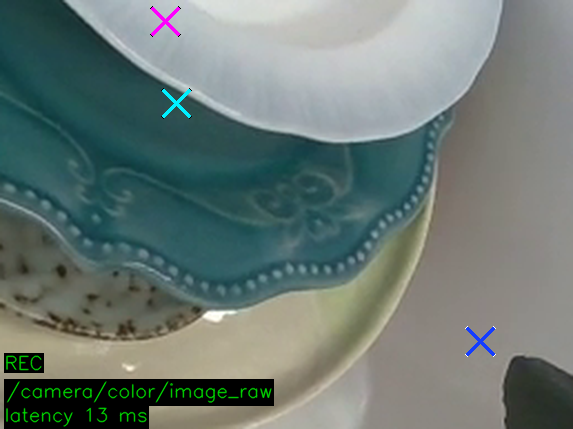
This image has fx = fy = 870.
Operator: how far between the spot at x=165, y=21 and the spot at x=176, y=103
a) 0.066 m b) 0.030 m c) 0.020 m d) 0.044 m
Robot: d) 0.044 m
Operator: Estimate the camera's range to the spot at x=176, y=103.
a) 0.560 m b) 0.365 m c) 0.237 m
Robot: c) 0.237 m
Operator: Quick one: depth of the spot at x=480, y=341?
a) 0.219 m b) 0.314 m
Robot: b) 0.314 m
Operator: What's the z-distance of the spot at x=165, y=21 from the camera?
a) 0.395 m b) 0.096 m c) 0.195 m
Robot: c) 0.195 m
